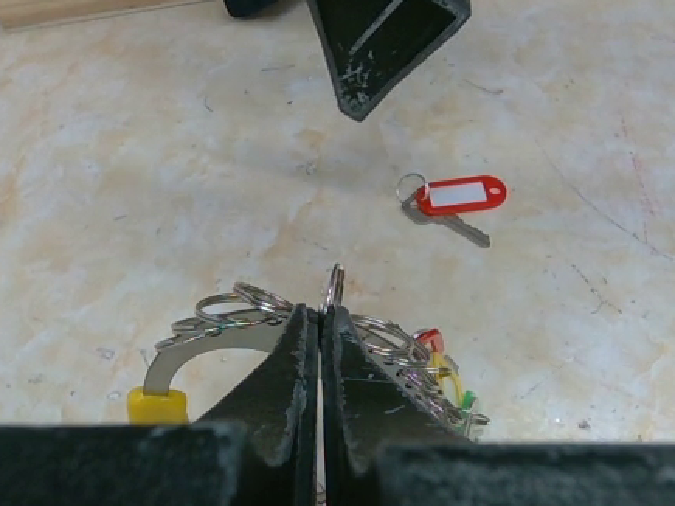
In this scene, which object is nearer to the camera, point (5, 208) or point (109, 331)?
point (109, 331)

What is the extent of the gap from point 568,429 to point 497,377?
0.036 m

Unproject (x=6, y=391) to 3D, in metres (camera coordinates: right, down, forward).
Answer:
(-0.170, 0.072, 0.306)

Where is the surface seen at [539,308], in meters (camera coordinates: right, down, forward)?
(0.096, 0.026, 0.292)

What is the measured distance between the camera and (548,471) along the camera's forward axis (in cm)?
3.4

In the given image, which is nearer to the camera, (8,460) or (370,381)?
(8,460)

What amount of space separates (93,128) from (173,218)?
0.115m

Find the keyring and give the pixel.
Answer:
(222,320)

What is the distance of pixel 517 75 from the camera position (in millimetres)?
385

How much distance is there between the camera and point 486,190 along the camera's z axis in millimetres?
335

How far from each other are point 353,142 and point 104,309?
0.573 ft

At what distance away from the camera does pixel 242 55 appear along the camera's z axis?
439mm

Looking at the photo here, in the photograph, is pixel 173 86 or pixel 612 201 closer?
pixel 612 201

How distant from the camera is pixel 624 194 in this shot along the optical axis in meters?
0.322

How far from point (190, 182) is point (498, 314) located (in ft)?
0.658

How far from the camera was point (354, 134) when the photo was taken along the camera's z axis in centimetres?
37.6

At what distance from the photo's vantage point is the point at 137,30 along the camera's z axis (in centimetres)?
47.8

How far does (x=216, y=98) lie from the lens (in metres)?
0.415
